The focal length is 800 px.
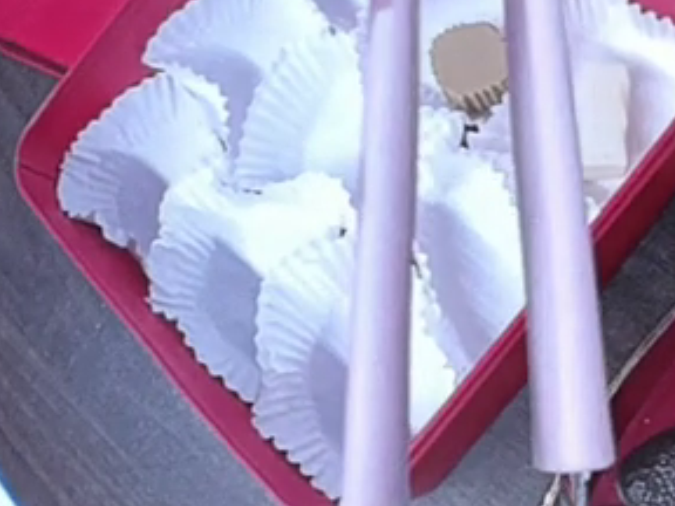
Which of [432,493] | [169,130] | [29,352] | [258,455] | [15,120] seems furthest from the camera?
[15,120]

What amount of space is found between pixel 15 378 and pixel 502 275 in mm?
225

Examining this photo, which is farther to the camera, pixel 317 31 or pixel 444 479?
pixel 317 31

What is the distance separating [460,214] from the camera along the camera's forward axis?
24.5 centimetres

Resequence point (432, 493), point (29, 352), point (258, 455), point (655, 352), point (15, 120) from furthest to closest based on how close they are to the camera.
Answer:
point (15, 120), point (29, 352), point (432, 493), point (258, 455), point (655, 352)

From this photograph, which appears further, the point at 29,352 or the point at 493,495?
the point at 29,352

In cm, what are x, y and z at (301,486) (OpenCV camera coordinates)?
(-1.2, 7.1, 23.6)

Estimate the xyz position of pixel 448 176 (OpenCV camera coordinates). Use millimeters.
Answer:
(35, -24, 248)

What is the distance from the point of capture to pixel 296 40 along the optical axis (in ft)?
0.905

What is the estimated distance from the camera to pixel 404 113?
0.260ft

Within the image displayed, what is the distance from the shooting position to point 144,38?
0.947ft

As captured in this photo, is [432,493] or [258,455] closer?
[258,455]

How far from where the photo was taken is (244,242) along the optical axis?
0.274m

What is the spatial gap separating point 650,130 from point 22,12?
1.019 ft

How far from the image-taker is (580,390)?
0.072m

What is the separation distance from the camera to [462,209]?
0.245m

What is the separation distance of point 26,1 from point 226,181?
0.186 metres

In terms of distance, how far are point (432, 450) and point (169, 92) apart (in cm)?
16.5

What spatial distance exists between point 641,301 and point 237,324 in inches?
5.22

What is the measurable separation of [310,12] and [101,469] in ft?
0.649

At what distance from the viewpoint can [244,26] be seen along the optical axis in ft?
0.943

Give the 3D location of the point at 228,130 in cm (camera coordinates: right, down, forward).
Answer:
(-3.9, -4.3, 27.9)

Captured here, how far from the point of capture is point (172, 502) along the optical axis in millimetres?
295
